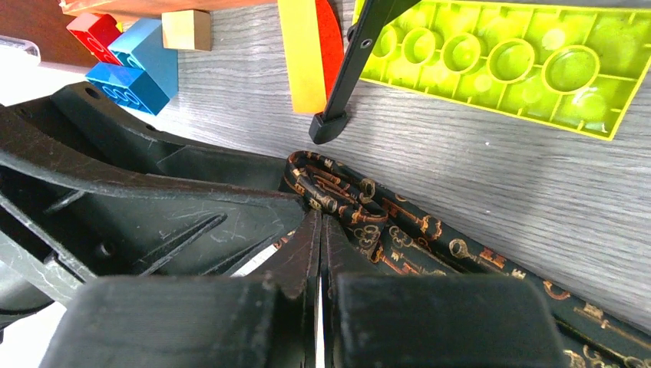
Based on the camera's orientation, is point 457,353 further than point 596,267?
No

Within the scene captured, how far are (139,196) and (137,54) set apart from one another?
0.586 feet

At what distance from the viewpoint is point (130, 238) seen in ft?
0.432

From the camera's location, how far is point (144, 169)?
0.534 feet

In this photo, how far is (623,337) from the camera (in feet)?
0.331

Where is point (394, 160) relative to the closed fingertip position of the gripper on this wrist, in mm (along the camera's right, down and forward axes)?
(34, -28, 1)

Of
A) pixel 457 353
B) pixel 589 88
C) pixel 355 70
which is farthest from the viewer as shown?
pixel 355 70

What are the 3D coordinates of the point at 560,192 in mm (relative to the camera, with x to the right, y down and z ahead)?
(77, 3, 109)

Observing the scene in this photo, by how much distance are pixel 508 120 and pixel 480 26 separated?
33 mm

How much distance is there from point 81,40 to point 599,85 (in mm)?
331

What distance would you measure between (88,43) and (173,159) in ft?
0.587

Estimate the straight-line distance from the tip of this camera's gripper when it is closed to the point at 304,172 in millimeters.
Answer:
26

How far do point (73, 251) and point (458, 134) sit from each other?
14.7 cm

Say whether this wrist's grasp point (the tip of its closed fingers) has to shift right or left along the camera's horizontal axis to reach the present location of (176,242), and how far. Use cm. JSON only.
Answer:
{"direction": "left", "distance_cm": 5.8}

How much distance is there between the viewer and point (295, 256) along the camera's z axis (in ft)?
0.310

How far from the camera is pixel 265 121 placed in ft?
0.682

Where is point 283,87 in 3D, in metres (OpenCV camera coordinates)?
(-0.025, -0.056, 0.191)

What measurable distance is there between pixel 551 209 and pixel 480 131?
0.036 meters

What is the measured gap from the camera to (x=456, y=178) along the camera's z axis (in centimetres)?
13.3

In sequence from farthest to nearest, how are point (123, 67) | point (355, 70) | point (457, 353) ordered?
point (123, 67) → point (355, 70) → point (457, 353)

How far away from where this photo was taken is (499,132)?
119 millimetres

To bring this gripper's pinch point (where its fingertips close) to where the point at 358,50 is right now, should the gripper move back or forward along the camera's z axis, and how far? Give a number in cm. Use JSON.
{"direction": "back", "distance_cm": 3.9}

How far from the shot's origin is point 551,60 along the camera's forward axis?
95 millimetres

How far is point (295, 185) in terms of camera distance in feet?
0.516

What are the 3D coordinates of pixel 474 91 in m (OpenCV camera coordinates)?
(0.051, -0.033, 0.115)

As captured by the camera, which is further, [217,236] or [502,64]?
[217,236]

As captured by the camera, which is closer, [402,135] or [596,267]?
[596,267]
